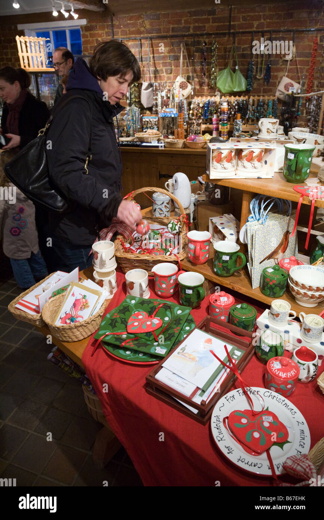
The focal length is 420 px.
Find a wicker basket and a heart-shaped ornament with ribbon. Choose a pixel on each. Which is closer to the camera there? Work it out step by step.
Wicker basket: at (149, 258), depth ≈ 170.8 cm
Heart-shaped ornament with ribbon: at (257, 429), depth ≈ 115.6 cm
Depths: 115.6 < 170.8
Closer to the camera: heart-shaped ornament with ribbon
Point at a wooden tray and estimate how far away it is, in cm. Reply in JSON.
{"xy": [226, 384], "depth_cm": 128.2}
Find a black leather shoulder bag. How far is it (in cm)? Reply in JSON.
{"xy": [38, 169], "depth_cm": 171.7}
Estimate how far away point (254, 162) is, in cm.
157.4
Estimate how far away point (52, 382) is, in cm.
233.6
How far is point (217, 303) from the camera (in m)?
1.511
